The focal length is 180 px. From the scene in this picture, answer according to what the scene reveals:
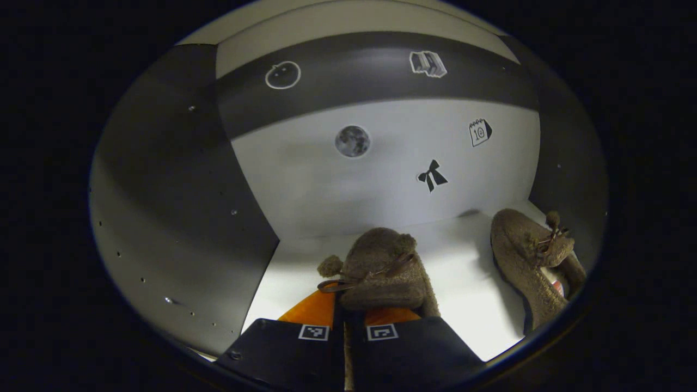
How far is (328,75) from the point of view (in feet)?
0.452

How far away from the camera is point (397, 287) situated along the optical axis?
0.095m

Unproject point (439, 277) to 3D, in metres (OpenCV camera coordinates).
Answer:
(0.106, 0.105, 0.162)

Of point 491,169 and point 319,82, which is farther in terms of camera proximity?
point 491,169

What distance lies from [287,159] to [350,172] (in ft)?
0.254

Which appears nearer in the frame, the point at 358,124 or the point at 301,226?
the point at 358,124

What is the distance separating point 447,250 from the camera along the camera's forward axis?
19.4 cm

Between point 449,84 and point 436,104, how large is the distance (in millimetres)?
38

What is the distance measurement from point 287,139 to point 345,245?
7.15 inches

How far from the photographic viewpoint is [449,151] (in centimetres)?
18.1

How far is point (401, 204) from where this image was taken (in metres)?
0.225

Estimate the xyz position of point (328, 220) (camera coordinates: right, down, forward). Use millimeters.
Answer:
(-29, 37, 245)

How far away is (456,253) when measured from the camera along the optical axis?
0.186 m

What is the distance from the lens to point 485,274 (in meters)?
0.139

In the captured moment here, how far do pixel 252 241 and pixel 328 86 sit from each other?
0.243 metres

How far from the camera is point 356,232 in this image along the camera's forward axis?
0.257 m

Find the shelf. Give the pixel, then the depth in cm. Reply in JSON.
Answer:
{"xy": [468, 304], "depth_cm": 11.6}
